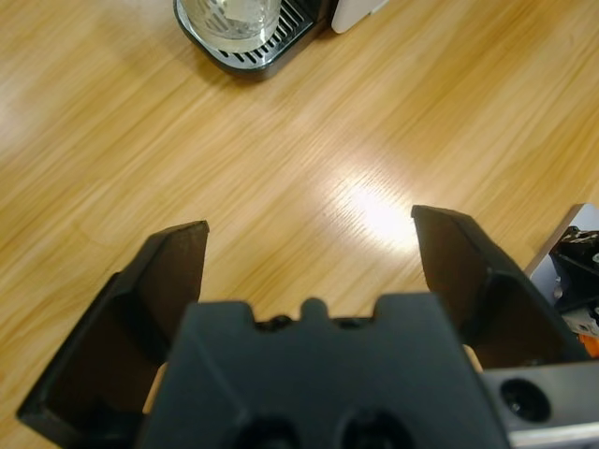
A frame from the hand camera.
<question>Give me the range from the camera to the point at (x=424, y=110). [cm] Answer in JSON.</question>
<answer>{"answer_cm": 24.3}</answer>
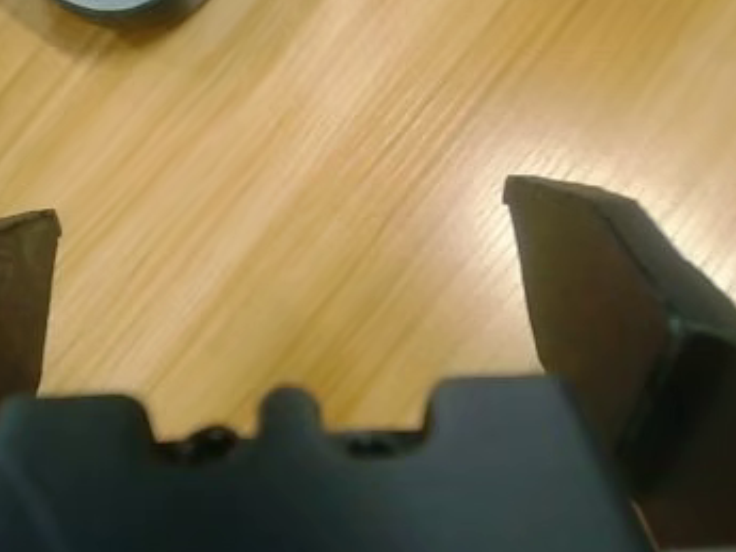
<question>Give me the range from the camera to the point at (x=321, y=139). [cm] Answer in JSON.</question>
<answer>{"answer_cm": 21.7}</answer>
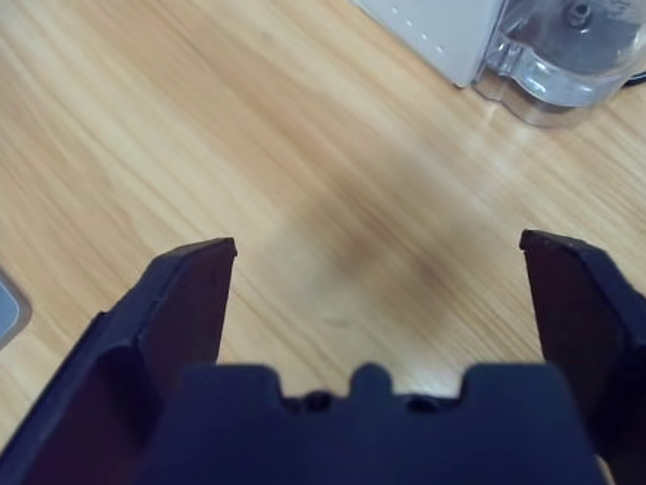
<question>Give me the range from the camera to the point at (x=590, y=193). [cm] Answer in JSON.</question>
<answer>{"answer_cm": 24.3}</answer>
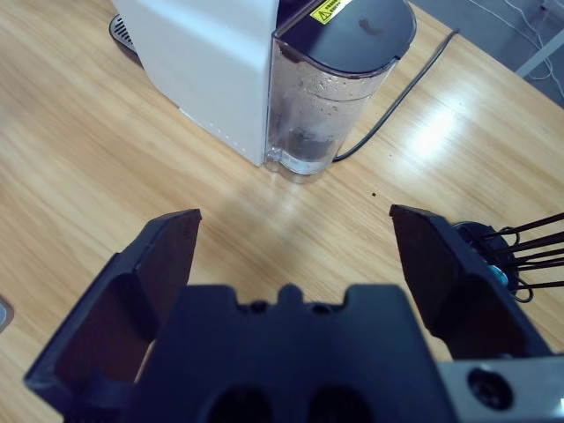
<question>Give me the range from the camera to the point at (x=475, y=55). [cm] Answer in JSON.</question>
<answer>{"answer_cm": 42.9}</answer>
